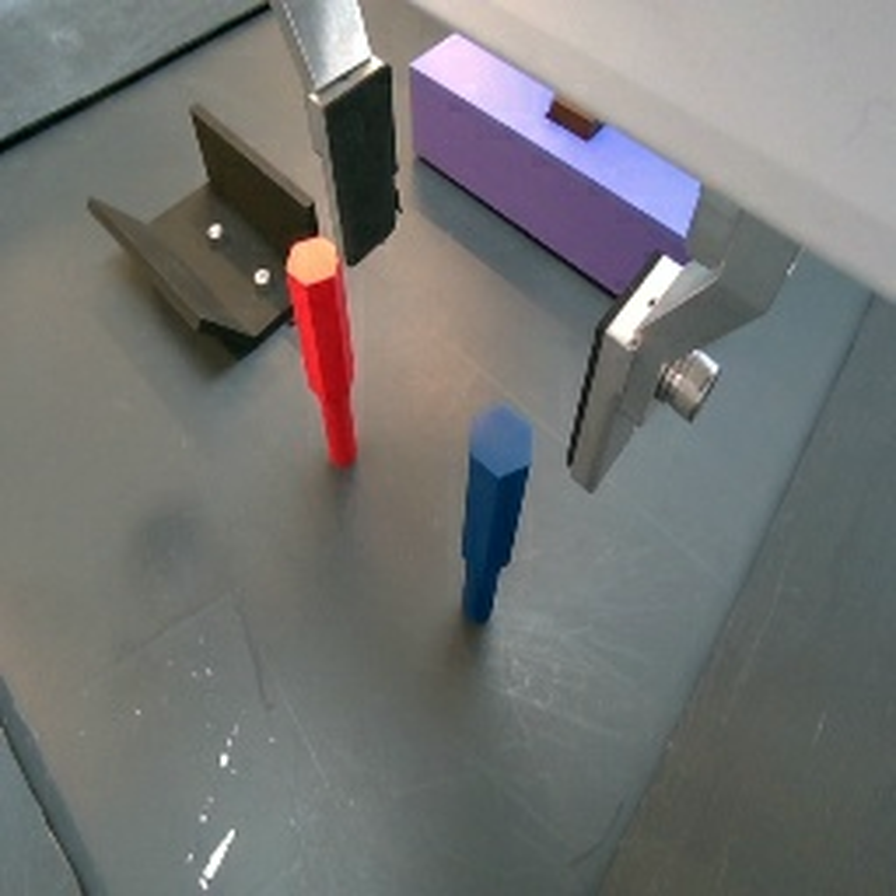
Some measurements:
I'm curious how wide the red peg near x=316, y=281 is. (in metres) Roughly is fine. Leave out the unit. 0.02
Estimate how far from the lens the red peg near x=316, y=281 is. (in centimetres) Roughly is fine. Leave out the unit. 21
